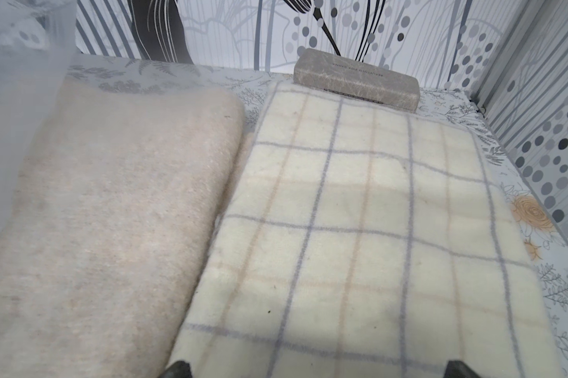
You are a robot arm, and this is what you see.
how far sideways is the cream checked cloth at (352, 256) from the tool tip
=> 2.0 centimetres right
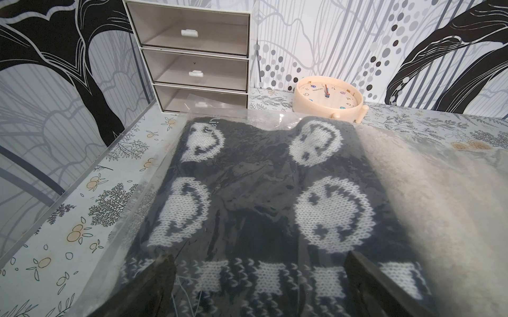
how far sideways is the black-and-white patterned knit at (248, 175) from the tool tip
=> 0.9 centimetres left
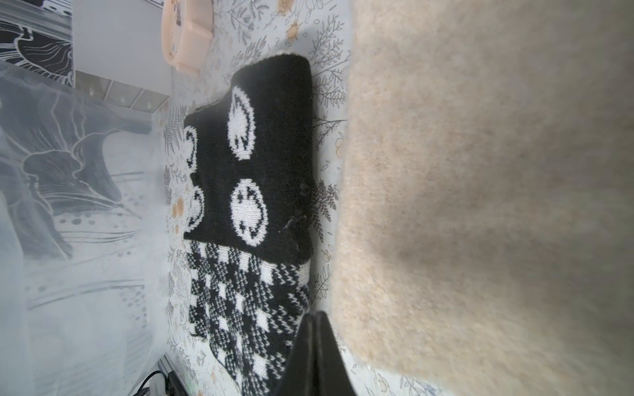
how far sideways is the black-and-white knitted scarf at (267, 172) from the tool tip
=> 4.0 centimetres left
